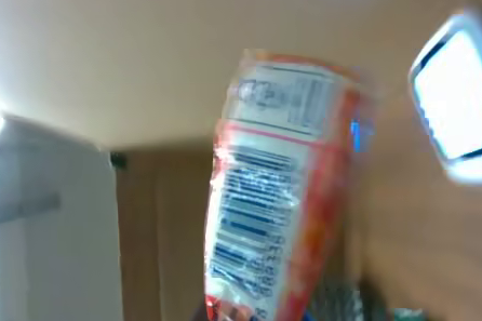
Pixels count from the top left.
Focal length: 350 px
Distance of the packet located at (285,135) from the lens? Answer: 64 millimeters
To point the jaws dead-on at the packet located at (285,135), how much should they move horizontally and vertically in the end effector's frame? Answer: 6 millimeters to the right / 51 millimeters up
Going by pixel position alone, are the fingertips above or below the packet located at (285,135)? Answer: below
